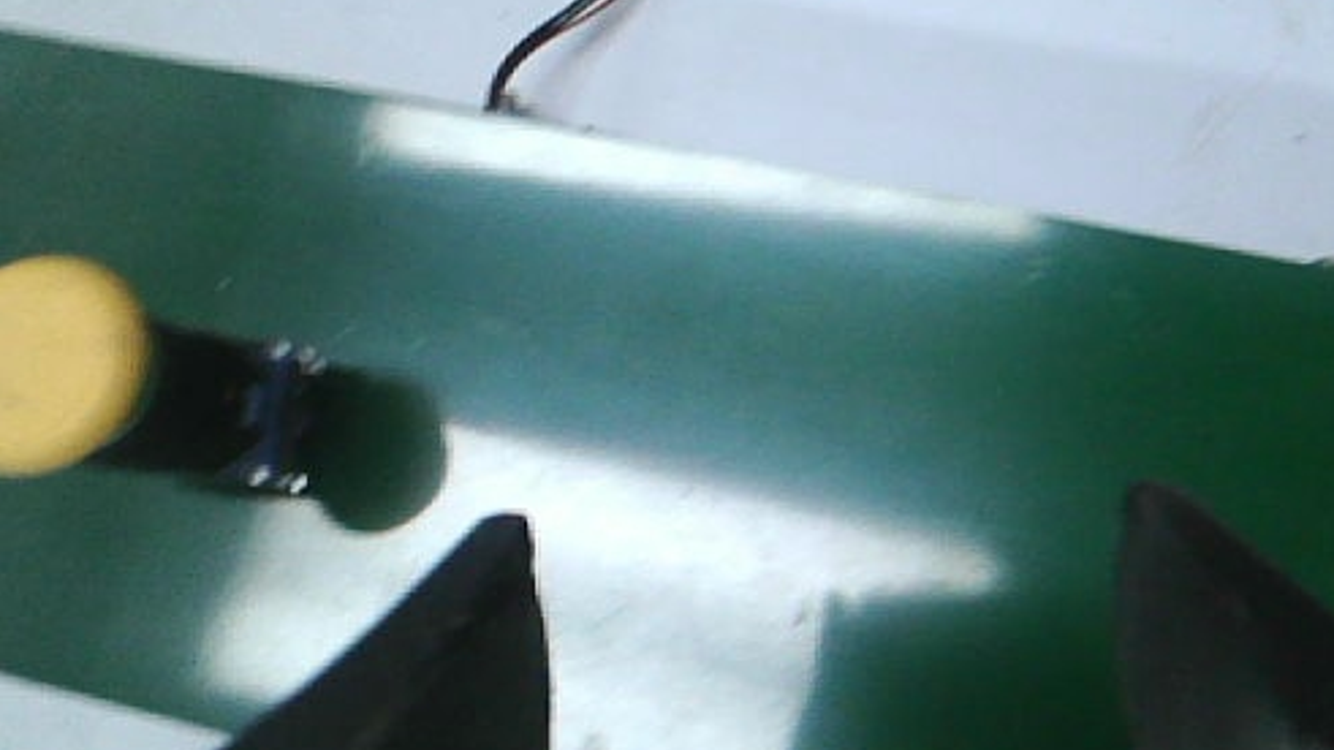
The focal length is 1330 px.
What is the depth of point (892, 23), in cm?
38.2
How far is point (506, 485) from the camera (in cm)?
28.5
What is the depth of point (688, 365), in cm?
28.9
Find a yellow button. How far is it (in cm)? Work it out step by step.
Location: (52, 338)
Edges: (52, 256), (52, 468)
Size in the image = 468 − 256 = 212 px
True size ≈ 3.4 cm
Distance = focal length × true size / size in the image = 1330 × 3.4 / 212 = 21.3 cm
